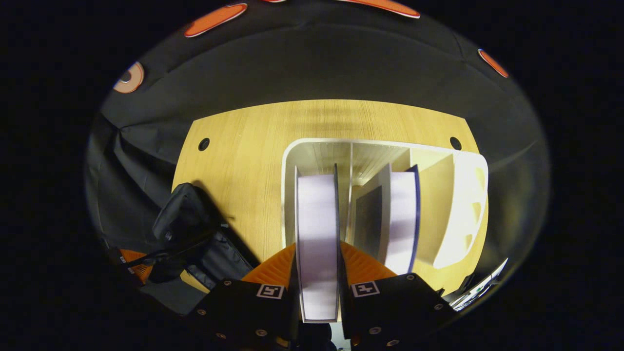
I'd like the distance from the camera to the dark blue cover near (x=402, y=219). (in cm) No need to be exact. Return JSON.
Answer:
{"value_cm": 11}
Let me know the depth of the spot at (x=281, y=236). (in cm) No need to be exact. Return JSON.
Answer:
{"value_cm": 34}
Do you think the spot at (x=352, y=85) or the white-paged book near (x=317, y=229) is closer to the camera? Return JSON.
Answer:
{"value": "white-paged book near (x=317, y=229)"}
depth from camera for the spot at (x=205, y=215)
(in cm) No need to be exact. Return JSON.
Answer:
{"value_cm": 31}
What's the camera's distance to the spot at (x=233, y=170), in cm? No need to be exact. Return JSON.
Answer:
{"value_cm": 40}
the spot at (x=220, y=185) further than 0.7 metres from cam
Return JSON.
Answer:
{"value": false}
